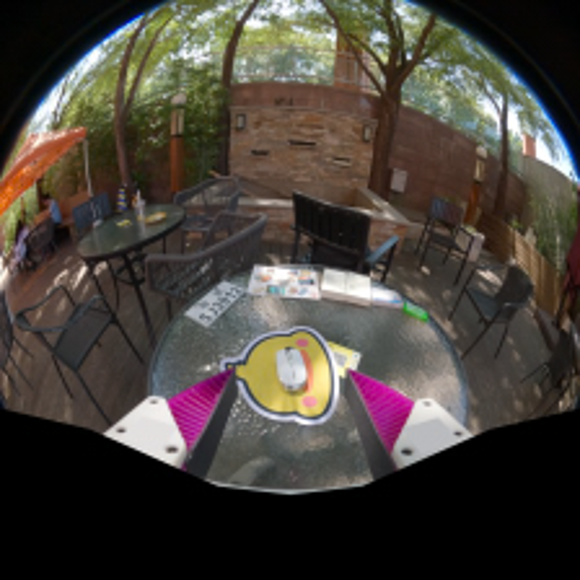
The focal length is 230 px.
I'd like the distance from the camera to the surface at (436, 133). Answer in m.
Its depth is about 3.028 metres.
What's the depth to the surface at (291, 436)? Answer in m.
Looks like 0.337 metres.
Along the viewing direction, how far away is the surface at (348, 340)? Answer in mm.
Its depth is about 532 millimetres.
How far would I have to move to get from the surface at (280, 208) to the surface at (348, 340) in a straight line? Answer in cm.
Roughly 204.5 centimetres in a straight line.
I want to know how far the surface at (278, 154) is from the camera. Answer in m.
The camera is 3.507 metres from the surface at (278, 154).
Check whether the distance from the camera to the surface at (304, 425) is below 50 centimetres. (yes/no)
yes
